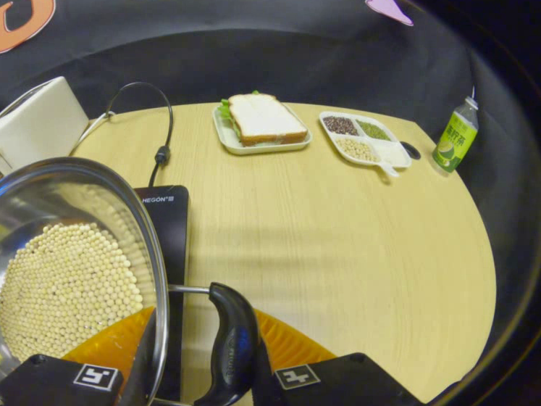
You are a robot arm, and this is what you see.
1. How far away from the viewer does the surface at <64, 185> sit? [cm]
about 14.7 centimetres
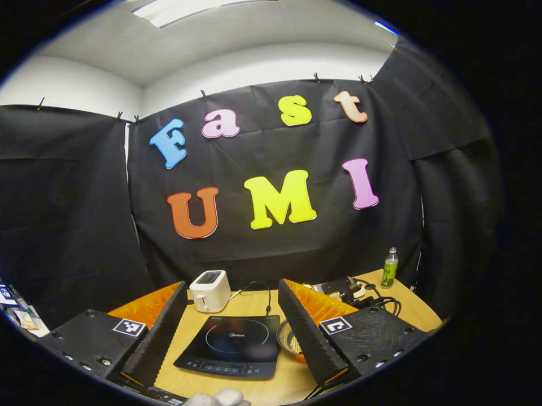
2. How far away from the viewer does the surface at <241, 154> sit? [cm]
about 91.5 centimetres
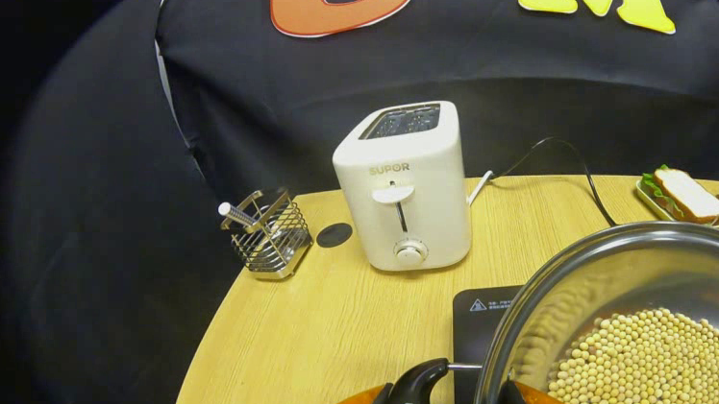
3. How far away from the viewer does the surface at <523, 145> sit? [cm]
about 47.9 centimetres
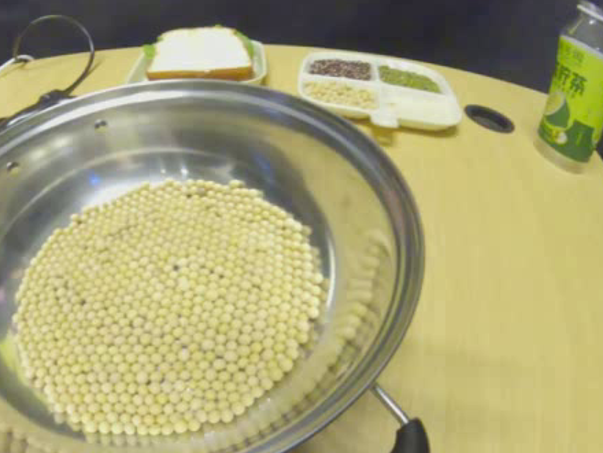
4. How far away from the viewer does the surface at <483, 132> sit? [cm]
about 42.3 centimetres
